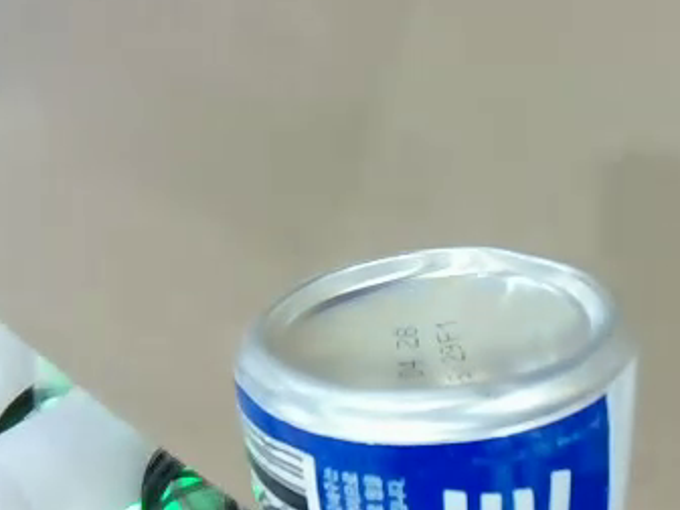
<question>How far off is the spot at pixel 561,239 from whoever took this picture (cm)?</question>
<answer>24</answer>
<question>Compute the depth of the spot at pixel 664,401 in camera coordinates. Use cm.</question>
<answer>23</answer>
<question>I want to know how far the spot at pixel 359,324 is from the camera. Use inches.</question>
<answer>4</answer>
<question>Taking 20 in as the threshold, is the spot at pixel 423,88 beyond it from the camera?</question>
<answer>No</answer>
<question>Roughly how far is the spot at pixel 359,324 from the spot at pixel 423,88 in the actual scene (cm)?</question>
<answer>17</answer>
